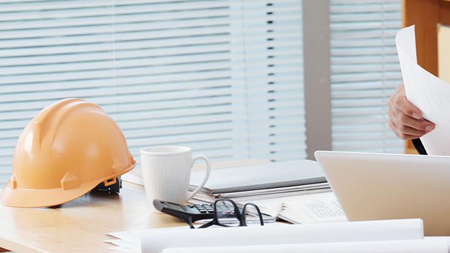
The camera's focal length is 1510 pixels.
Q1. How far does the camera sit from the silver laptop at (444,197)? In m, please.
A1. 2.266 meters.

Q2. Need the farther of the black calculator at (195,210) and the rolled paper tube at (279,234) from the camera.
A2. The black calculator is farther.

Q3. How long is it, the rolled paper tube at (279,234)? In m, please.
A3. 0.410 meters, roughly.

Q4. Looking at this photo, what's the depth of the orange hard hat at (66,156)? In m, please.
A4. That's 2.830 meters.

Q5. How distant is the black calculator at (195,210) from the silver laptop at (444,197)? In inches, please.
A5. Just about 23.6 inches.

